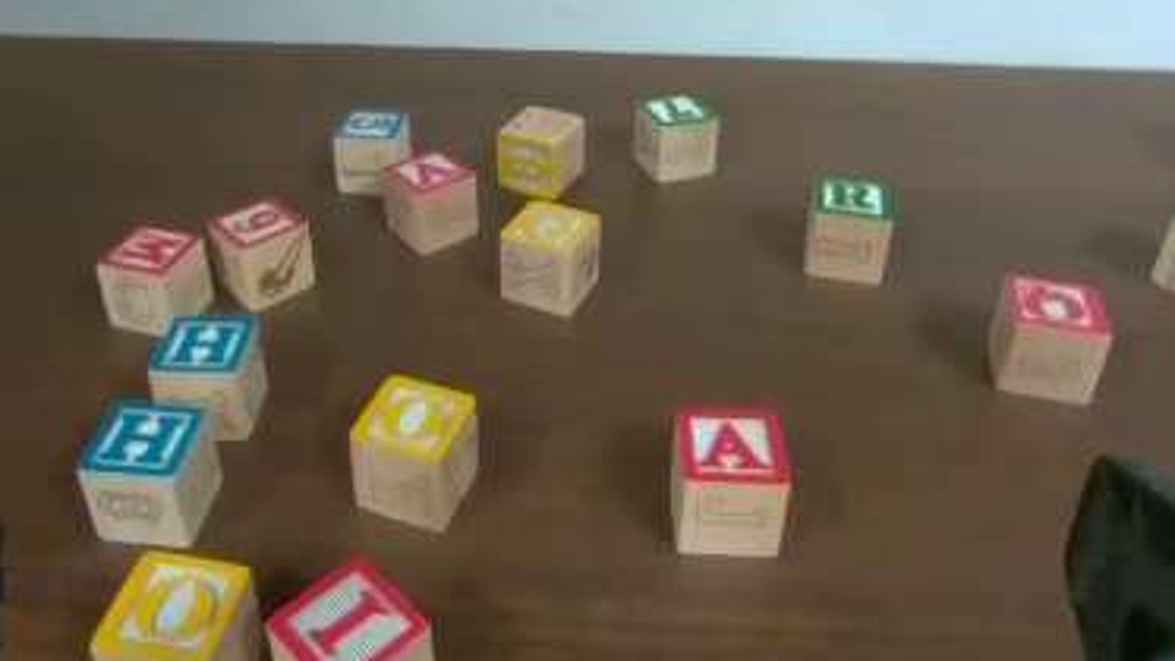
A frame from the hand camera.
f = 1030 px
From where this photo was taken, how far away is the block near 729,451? 30 cm
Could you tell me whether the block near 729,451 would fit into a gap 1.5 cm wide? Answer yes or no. no
